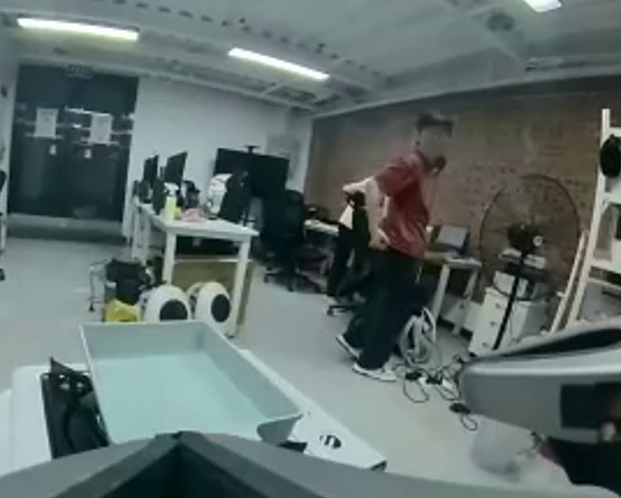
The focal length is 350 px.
The depth of the pan at (177, 376) is thirty-four centimetres.
The front-to-back separation from pixel (75, 427) back to pixel (216, 42) is three hundred nine centimetres.
Seen from the camera, pixel (212, 63) lies further off than pixel (348, 15) by about eighty-six centimetres.
In this photo, of pixel (223, 272) and pixel (334, 346), the more distant one is pixel (334, 346).
The distance separating the pan at (177, 376) and pixel (216, 42) is roughly three hundred eighty-six centimetres.
